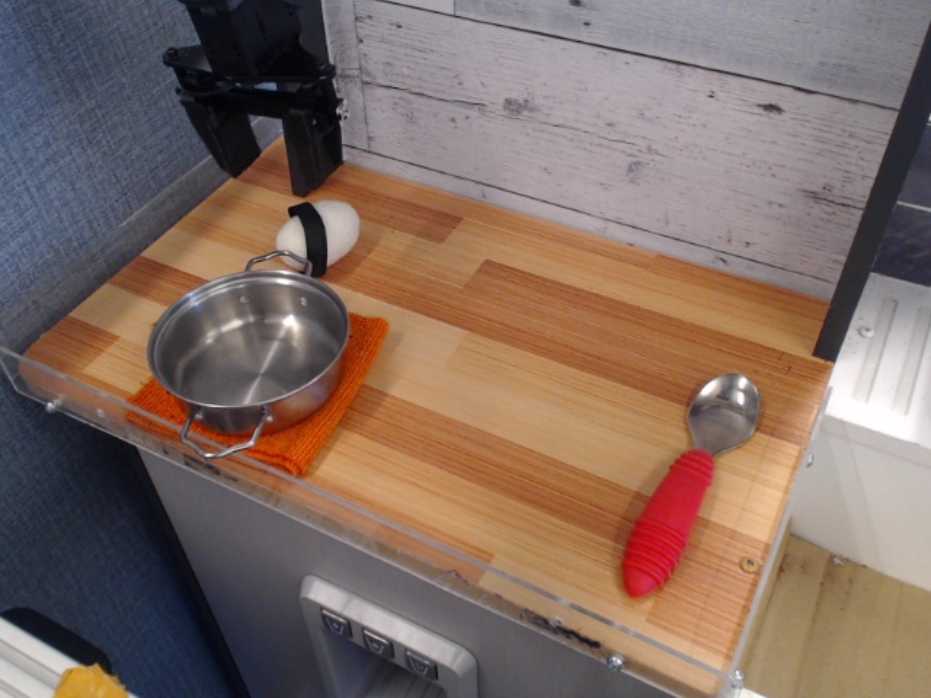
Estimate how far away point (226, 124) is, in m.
0.48
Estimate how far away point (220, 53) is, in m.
0.43
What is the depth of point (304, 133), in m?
0.44
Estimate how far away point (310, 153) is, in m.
0.45
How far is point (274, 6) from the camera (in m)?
0.43
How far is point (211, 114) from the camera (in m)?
0.47
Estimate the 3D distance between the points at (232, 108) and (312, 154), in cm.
5.3
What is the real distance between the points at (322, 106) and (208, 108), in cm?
6.7
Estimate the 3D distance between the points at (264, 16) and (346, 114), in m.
0.06
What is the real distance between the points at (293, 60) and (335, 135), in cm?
4.7
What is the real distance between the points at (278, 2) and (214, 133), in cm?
7.8
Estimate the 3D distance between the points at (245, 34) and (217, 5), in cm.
2.0
